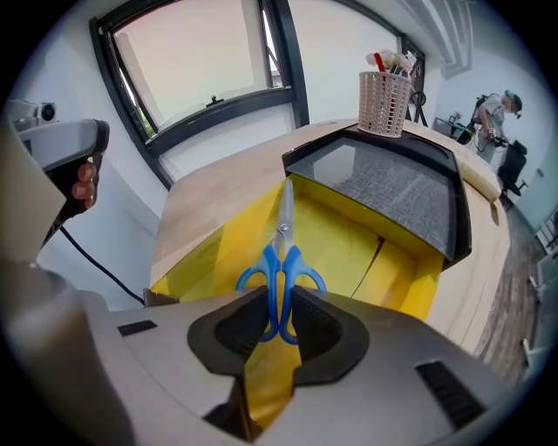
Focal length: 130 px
The z-distance from the camera to the yellow rectangular container at (348, 234) is 14.9 centimetres.
Looking at the spot at pixel (315, 162) and the black tray-like cover at (392, 186), what sits nearer the lens is the black tray-like cover at (392, 186).
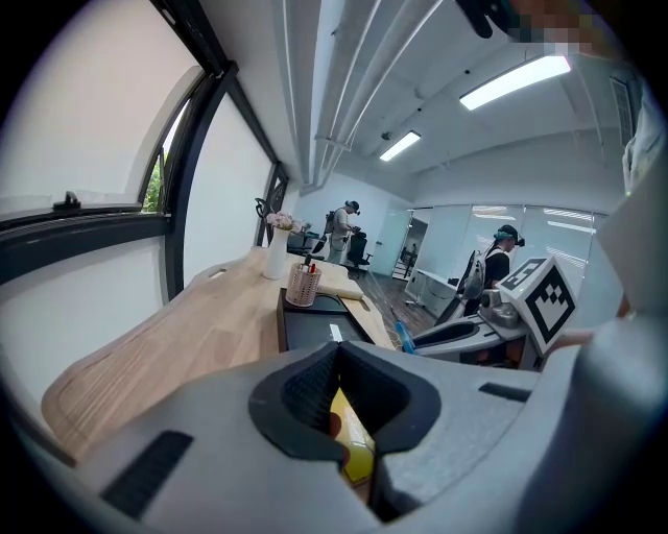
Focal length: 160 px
The z-distance from the camera to the white vase at (275, 250) is 69.1 centimetres.
Looking at the spot at pixel (438, 187) and the spot at pixel (303, 371), what sits nearer the lens is the spot at pixel (303, 371).
